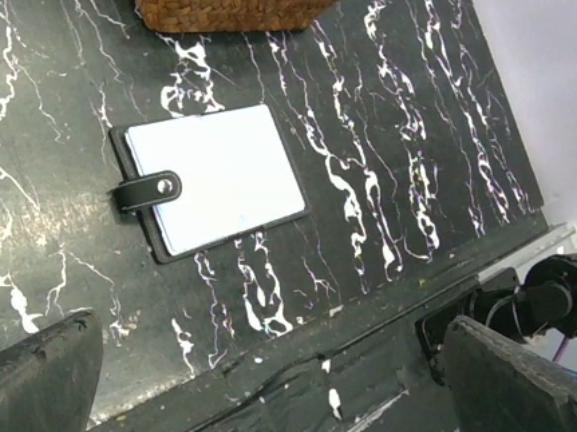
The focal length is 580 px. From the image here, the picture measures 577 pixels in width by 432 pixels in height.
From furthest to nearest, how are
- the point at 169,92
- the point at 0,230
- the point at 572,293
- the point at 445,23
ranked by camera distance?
1. the point at 445,23
2. the point at 572,293
3. the point at 169,92
4. the point at 0,230

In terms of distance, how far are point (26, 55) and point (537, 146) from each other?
2.220 feet

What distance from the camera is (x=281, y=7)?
49.6 cm

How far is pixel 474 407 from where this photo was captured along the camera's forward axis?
0.124 metres

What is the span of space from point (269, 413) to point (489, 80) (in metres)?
0.560

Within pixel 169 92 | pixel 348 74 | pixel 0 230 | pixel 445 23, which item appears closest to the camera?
pixel 0 230

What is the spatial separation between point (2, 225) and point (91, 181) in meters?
0.068

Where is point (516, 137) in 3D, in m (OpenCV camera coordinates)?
(0.310, -0.106, 0.800)

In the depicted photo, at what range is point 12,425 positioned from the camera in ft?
0.317

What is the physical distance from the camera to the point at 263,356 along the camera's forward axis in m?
0.451

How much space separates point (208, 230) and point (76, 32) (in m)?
0.170

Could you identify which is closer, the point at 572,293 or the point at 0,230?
the point at 0,230

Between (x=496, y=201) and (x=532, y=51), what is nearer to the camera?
(x=496, y=201)

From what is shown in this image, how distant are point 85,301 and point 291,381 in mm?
181

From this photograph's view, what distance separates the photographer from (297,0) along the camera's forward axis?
1.636 feet

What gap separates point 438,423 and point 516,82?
0.501 meters

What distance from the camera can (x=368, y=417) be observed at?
1.635 ft

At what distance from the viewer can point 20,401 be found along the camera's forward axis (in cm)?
10.0

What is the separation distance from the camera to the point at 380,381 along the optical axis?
52.5 centimetres

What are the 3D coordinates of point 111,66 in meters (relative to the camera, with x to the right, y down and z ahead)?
(-0.130, -0.110, 0.433)

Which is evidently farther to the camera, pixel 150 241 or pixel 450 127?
pixel 450 127

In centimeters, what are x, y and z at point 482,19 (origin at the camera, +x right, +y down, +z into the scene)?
(27.0, -27.2, 82.7)

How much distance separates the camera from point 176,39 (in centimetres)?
47.7
